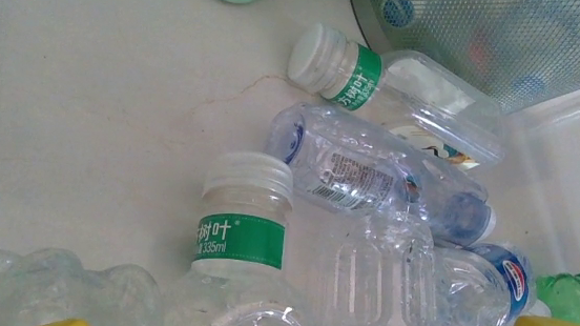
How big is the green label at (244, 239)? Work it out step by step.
Actual size ≈ 3.4 cm
Endpoints: (198, 234), (283, 244)
Size in the image = sqrt((283 - 198)^2 + (244 - 234)^2) = 86 px
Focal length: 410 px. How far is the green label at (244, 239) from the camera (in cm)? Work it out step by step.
Depth = focal length * actual size / size in the image = 410 * 3.4 / 86 = 16.2 cm
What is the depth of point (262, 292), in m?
0.148
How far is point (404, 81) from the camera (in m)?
0.263
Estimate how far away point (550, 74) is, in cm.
29.0
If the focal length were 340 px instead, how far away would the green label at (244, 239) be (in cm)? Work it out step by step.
Depth = focal length * actual size / size in the image = 340 * 3.4 / 86 = 13.4 cm
